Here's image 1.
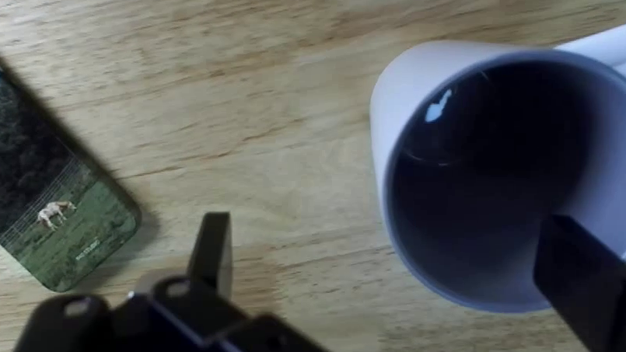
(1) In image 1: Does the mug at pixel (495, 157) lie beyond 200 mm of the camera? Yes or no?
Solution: Yes.
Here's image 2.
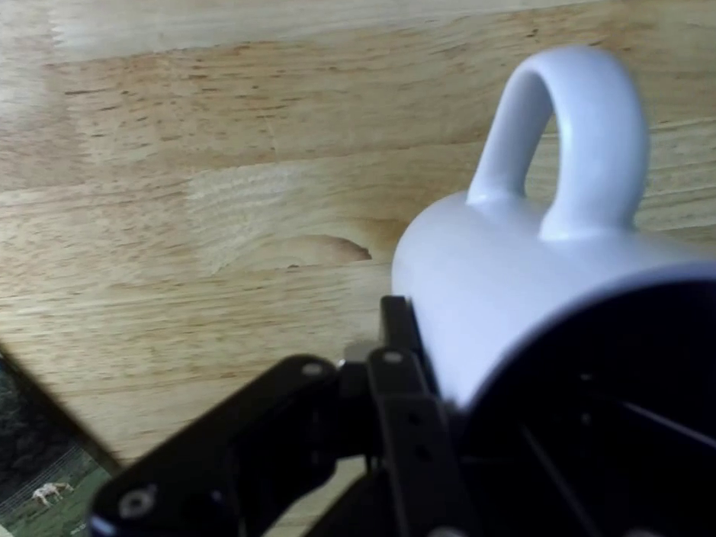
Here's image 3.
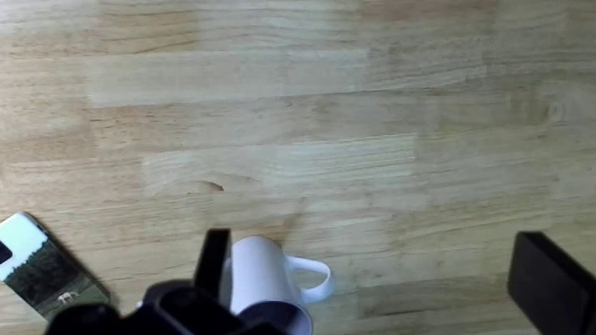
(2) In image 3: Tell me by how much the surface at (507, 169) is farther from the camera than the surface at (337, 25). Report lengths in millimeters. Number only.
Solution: 104
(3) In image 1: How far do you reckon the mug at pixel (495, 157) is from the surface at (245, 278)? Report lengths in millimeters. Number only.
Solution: 152
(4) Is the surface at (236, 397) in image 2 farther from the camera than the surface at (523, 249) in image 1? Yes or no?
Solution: No.
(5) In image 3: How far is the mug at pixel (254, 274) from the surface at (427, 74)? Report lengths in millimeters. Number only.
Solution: 276
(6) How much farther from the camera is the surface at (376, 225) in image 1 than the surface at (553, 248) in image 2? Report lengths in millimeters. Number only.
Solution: 198
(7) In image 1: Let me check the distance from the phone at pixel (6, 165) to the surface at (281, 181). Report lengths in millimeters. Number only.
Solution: 149
